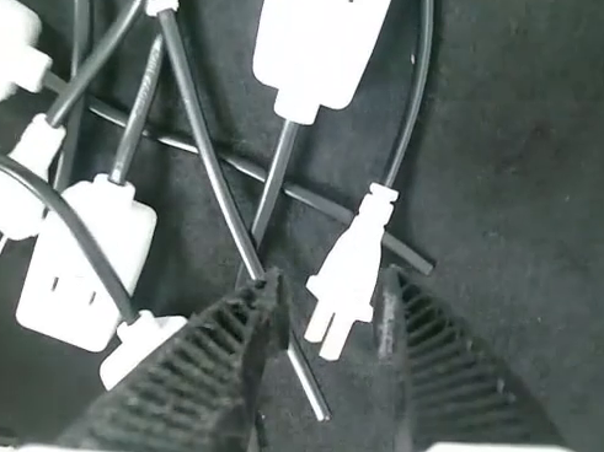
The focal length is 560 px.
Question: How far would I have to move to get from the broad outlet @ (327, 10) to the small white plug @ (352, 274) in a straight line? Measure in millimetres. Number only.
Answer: 72

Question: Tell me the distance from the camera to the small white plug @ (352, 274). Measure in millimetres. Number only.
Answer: 160

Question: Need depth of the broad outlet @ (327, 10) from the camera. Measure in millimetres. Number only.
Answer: 137

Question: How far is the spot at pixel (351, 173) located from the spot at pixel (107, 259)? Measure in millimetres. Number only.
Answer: 78

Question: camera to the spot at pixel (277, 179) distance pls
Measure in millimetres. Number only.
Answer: 166

